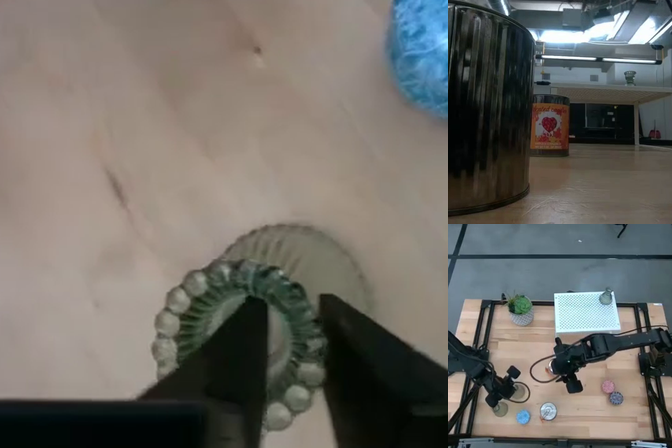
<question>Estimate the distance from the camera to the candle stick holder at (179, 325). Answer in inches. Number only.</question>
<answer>4</answer>
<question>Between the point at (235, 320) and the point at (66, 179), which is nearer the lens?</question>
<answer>point at (235, 320)</answer>
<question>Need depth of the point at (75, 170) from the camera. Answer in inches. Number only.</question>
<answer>8</answer>
